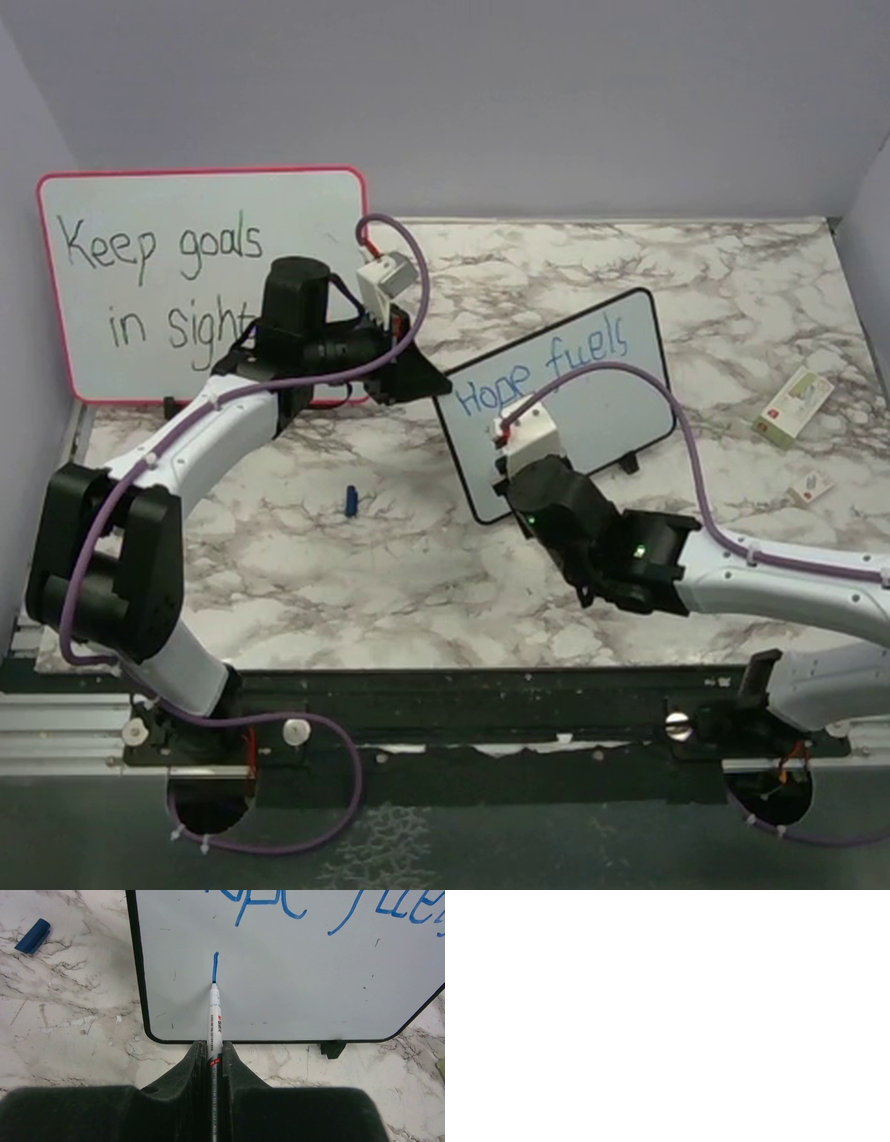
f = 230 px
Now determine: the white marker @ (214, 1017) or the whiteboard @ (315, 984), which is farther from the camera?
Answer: The whiteboard.
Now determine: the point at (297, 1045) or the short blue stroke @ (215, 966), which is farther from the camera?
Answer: The point at (297, 1045).
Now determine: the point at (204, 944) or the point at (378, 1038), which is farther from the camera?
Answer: The point at (378, 1038).
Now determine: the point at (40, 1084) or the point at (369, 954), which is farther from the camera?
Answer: The point at (40, 1084).
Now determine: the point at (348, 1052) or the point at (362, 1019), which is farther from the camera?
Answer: The point at (348, 1052).
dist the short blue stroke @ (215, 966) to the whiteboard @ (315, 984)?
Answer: 9.3 cm.
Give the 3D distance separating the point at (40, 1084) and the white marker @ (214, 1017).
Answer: 20.1 cm.
